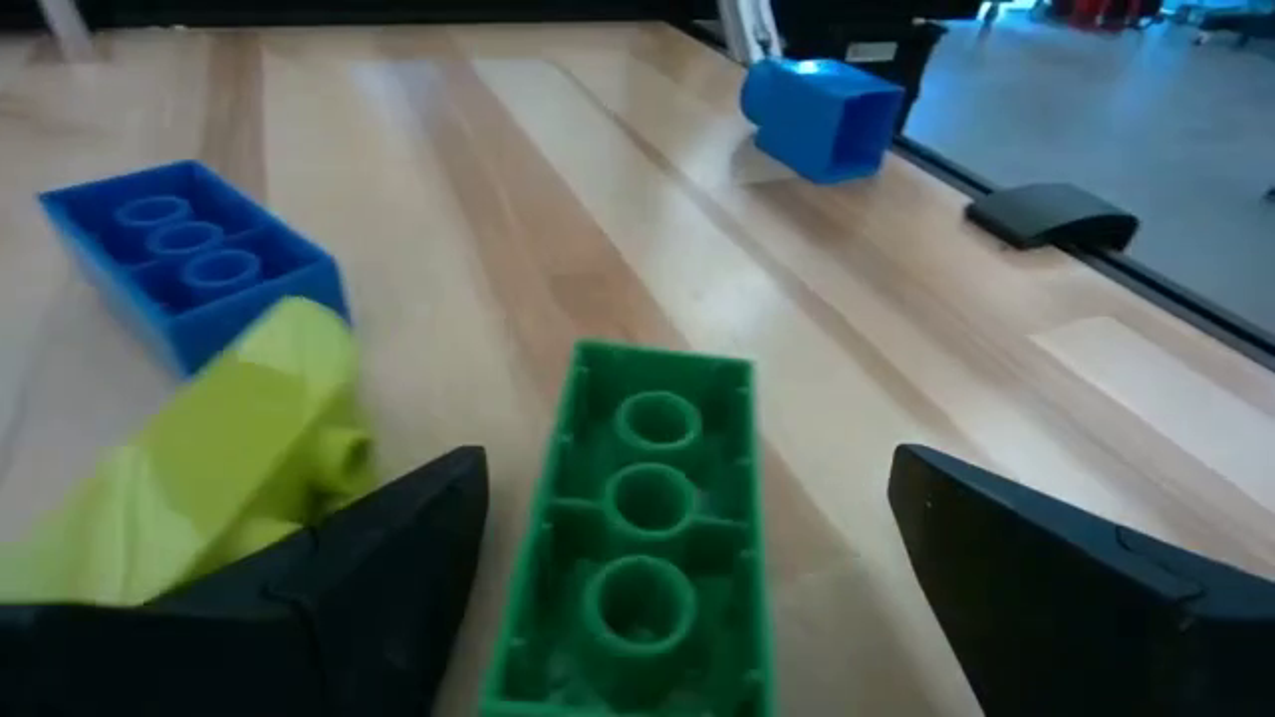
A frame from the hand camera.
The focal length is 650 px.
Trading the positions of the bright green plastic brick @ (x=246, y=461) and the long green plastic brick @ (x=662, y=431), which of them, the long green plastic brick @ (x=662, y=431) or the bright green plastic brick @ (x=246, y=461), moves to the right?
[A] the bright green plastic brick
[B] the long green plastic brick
A
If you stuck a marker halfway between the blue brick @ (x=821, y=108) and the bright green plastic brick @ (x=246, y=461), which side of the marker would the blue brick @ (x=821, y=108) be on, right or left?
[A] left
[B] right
B
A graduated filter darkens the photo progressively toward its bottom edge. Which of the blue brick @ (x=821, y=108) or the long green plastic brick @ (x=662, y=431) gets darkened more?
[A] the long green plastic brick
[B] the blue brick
A
